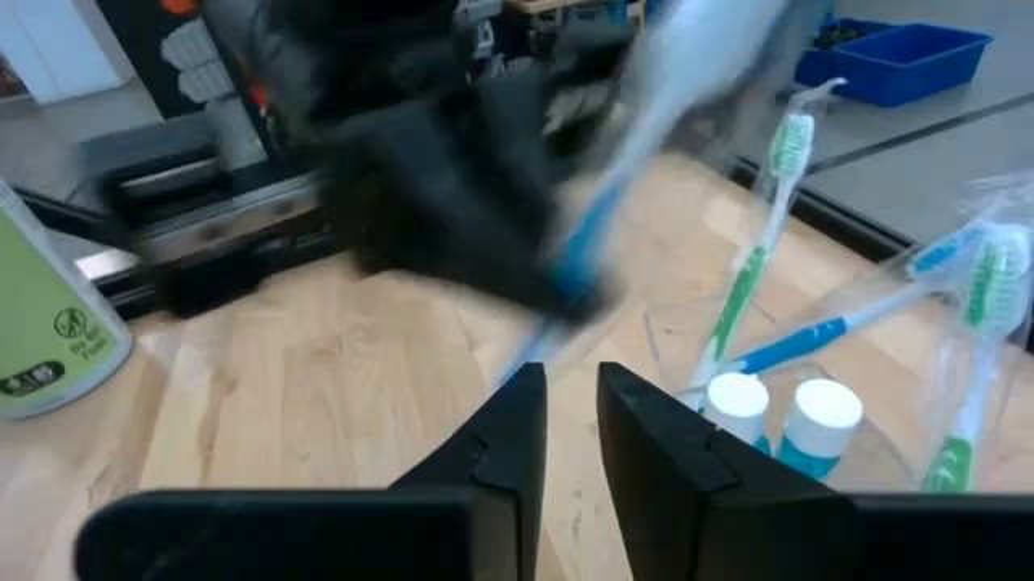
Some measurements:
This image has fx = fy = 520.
If you slide a sheet of paper up over the printed photo from its bottom edge, which of the white cap seen at x=828, y=412 or the toothbrush seen at x=999, y=283 gets hidden first? The white cap.
Trading the positions of the toothbrush seen at x=999, y=283 and the white cap seen at x=828, y=412, which of them, the white cap seen at x=828, y=412 or the toothbrush seen at x=999, y=283, moves to the right? The white cap.
Measuring how far the toothbrush seen at x=999, y=283 is from the white cap seen at x=828, y=412, with the tape's end hooked on the white cap seen at x=828, y=412, which way does the tape run across the photo: right or left? Right.
